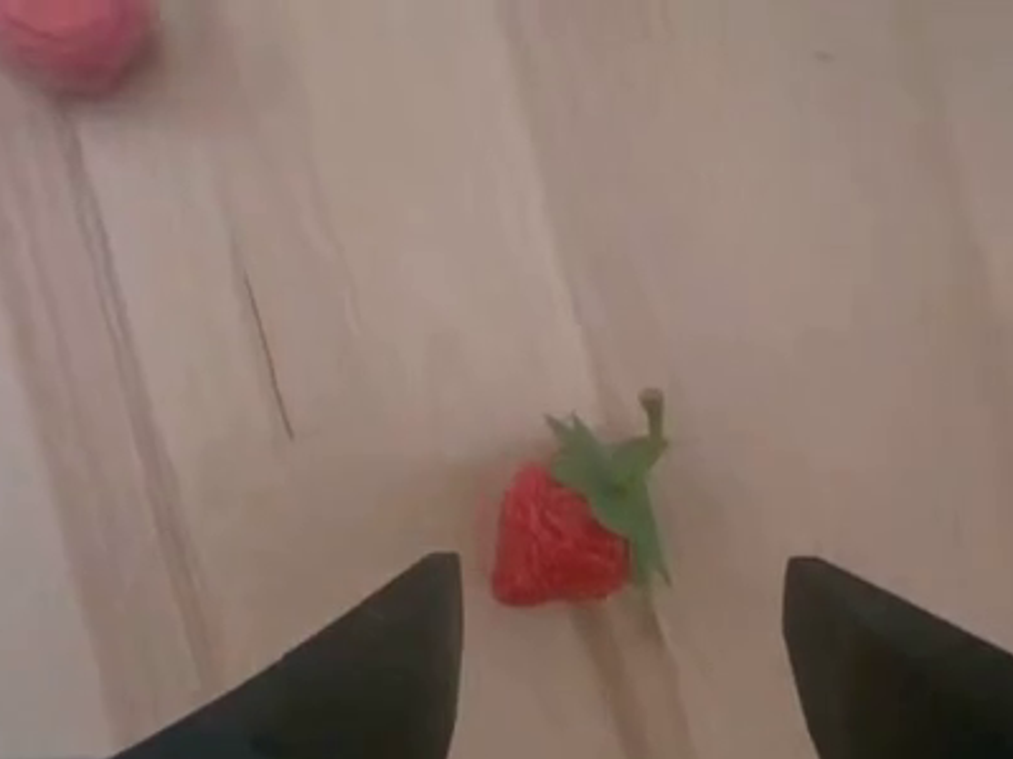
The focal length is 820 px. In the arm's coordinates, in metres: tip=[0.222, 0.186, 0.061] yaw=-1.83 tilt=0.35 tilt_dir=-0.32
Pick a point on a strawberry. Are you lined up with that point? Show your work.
Strawberry: pixel (572, 529)
Spot straight below the gripper: (612, 544)
Gap right in the picture ~ -0.007 m
Gap up in the picture ~ 0.003 m
Picture right, in the arm's axes = (cos(yaw), sin(yaw)) = (cos(-1.83), sin(-1.83)) = (-0.256, -0.967)
Picture up, in the arm's axes = (-sin(yaw), cos(yaw)) = (0.967, -0.256)
Move = gap right * picture right + gap up * picture up = -0.007 * (-0.256, -0.967) + 0.003 * (0.967, -0.256) = (0.005, 0.006) m
New position = tip + move = (0.222, 0.186) + (0.005, 0.006) = (0.227, 0.192) m
Distance to move = sqrt(0.005**2 + 0.006**2) = 0.008 m
Lined up (within 0.02 m)? 0.008 < 0.02, so yes
